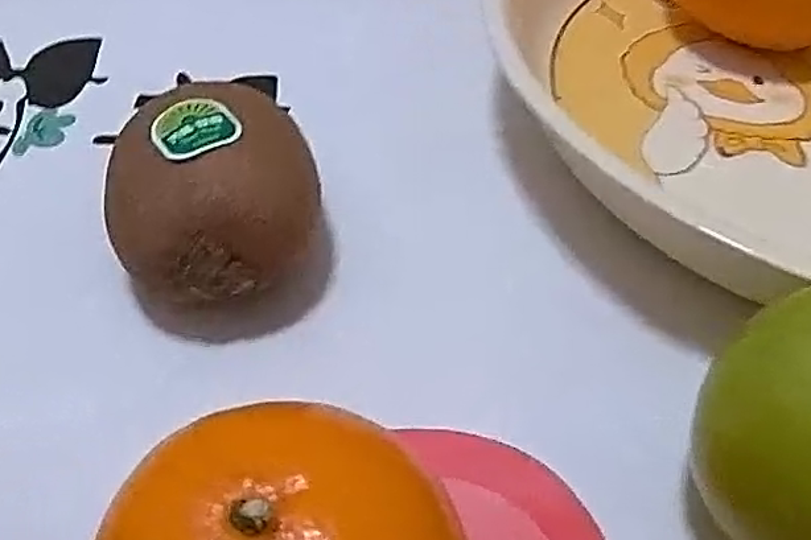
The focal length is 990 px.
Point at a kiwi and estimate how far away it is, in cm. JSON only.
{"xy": [210, 185], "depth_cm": 20.4}
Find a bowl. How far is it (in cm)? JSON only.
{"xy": [775, 173], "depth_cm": 22.8}
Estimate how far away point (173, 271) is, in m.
0.210
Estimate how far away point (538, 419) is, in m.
0.200
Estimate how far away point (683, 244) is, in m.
0.192
